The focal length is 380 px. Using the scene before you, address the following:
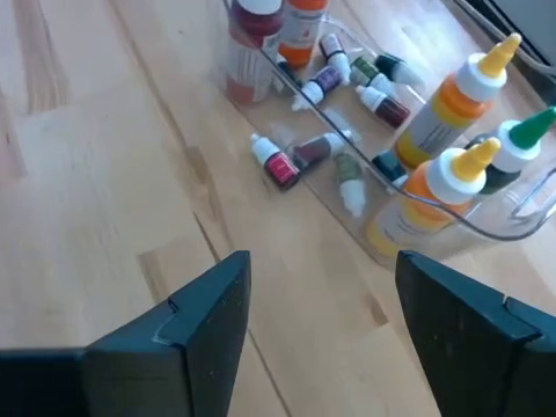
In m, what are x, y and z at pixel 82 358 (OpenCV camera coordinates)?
(-0.018, 0.014, 0.035)

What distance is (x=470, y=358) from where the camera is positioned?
70 millimetres

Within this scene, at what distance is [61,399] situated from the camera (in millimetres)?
36

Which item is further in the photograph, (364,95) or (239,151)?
(364,95)

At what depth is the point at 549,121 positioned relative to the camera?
18.5cm

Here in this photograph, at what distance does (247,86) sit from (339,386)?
0.219 metres

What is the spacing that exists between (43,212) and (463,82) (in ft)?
0.916

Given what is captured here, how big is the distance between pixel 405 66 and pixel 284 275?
0.752ft

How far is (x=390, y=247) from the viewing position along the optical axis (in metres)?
0.261

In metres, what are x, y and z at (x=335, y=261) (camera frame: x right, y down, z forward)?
(0.041, 0.037, 0.264)

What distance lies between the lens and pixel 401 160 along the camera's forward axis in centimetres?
30.7

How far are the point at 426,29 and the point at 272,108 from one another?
203 mm

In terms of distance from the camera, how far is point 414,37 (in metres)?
0.375

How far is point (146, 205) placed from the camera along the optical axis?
26.1 centimetres

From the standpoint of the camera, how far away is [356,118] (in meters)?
0.320

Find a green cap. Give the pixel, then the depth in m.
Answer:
(531, 127), 0.192 m

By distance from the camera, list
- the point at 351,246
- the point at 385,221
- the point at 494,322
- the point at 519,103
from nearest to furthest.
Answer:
the point at 494,322 → the point at 385,221 → the point at 351,246 → the point at 519,103

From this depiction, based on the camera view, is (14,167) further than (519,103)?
No
